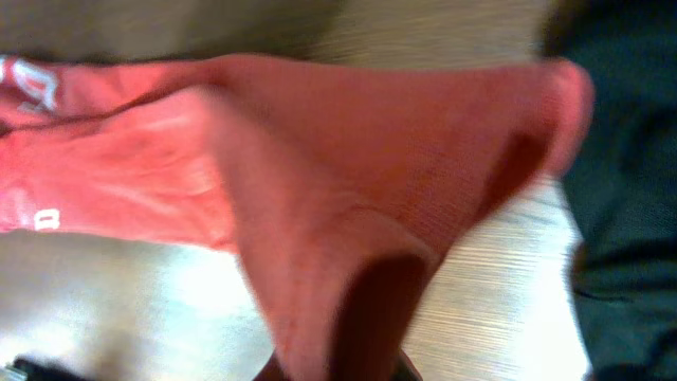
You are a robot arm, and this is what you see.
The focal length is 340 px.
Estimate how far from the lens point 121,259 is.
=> Roughly 35.5 centimeters.
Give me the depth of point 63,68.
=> Roughly 26.5 centimeters.
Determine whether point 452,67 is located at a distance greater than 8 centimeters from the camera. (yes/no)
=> Yes.
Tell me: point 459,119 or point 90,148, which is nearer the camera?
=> Point 459,119.
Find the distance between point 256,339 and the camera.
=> Roughly 31.4 centimeters.
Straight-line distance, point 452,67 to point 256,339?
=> Roughly 27.9 centimeters.
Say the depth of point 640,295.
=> Roughly 15.6 centimeters.
